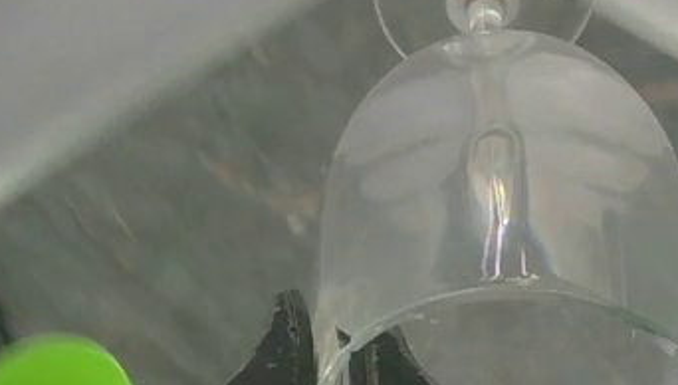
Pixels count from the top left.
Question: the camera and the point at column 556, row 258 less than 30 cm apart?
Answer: yes

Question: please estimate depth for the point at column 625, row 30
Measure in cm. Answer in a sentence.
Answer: Along the camera's viewing axis, the point at column 625, row 30 is 70.1 cm out.

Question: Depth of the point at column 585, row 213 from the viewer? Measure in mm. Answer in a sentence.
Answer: The point at column 585, row 213 has a depth from the camera of 131 mm.

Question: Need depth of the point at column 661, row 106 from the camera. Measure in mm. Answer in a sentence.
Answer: The point at column 661, row 106 lies at roughly 648 mm from the camera.

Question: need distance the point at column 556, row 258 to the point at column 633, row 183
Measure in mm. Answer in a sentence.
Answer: The Euclidean distance from the point at column 556, row 258 to the point at column 633, row 183 measures 28 mm.

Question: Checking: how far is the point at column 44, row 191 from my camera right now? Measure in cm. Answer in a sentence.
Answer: The range from the camera to the point at column 44, row 191 is 67.0 cm.

